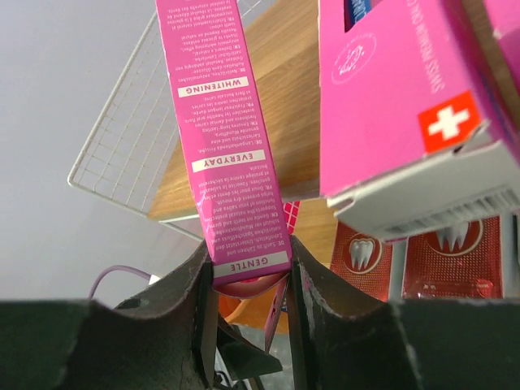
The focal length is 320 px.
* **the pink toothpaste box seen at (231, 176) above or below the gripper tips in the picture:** above
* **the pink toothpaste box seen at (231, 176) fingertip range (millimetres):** 40
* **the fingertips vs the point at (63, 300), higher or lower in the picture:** higher
